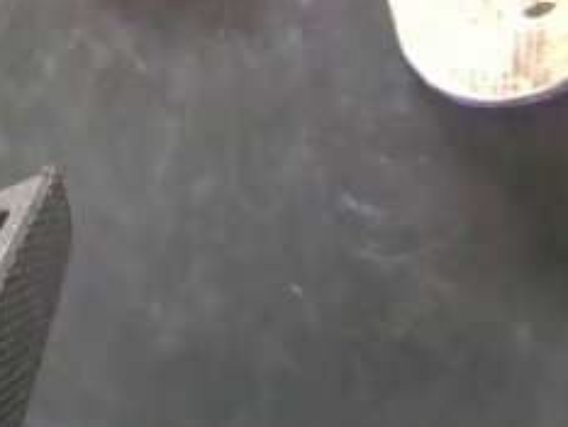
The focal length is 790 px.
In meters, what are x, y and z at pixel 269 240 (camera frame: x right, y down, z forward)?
(-0.004, 0.009, 0.253)

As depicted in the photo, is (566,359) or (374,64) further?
(374,64)

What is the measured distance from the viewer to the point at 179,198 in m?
0.27

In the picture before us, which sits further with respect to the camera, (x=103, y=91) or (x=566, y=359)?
(x=103, y=91)

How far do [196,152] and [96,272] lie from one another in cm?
5.3

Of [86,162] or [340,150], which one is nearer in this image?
[340,150]

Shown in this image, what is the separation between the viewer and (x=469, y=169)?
24.0cm

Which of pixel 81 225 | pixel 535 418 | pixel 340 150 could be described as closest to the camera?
pixel 535 418

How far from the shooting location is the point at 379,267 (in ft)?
0.79

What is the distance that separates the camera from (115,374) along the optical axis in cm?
25.9

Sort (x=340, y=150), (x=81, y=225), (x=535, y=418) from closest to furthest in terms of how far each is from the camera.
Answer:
(x=535, y=418)
(x=340, y=150)
(x=81, y=225)

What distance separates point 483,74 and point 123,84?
0.13m

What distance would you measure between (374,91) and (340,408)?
99mm

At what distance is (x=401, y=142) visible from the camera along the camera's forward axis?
0.25 m

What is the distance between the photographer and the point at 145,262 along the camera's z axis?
0.26 meters

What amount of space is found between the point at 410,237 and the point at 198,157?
0.248 feet

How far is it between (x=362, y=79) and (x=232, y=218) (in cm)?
6.1

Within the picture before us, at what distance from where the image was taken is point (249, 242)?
255mm

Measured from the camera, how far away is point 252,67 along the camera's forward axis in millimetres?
266

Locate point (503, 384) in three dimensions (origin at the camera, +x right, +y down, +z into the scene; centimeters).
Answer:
(6.3, 4.9, 22.5)

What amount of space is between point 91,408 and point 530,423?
0.14 metres

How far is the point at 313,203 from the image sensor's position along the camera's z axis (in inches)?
9.90

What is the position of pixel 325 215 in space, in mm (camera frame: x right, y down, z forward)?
(13, 1, 250)
